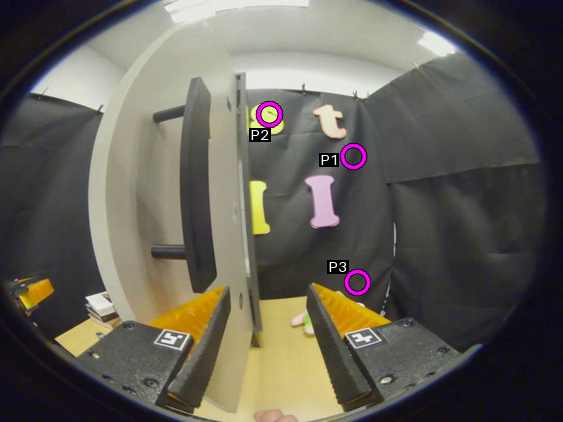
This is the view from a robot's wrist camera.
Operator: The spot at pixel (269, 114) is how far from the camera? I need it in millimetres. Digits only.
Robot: 1037
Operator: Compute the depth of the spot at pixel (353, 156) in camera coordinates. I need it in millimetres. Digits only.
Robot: 1018
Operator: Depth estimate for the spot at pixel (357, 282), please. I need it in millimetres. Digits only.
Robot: 963
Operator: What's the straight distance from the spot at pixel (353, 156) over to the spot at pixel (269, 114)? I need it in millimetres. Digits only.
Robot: 593
